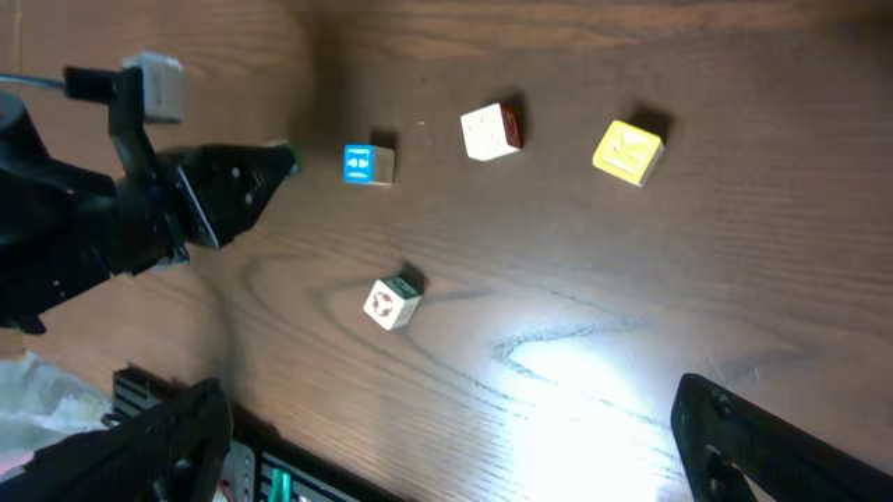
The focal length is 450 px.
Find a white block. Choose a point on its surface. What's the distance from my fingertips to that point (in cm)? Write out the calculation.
Where the fingertips would meet: pixel (441, 415), depth ≈ 9.5 cm
White block: pixel (490, 131), depth ≈ 31.0 cm
Ahead = object depth − fingertip depth = 31.0 − 9.5 = 21.5 cm
Right of the fingertips ≈ 3.3 cm
Down from the fingertips ≈ -11.5 cm
Total distance = √(ahead² + right² + down²) = √(21.5² + 3.3² + (-11.5)²) = 24.6 cm
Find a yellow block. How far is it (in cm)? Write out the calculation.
Location: (627, 151)
Edges: (601, 138), (653, 164)
Apparent span = √((653 − 601)² + (164 − 138)²) = 58 px
Physical span ≈ 3.4 cm
Depth = focal length × physical span / apparent span = 450 × 3.4 / 58 = 26.4 cm
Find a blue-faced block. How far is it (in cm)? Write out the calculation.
Location: (369, 165)
Edges: (342, 164), (395, 164)
Apparent span = 395 − 342 = 53 px
Physical span ≈ 4.4 cm
Depth = focal length × physical span / apparent span = 450 × 4.4 / 53 = 37.4 cm
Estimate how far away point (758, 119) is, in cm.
25.9
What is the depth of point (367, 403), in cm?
41.6
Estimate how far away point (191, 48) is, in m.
0.514
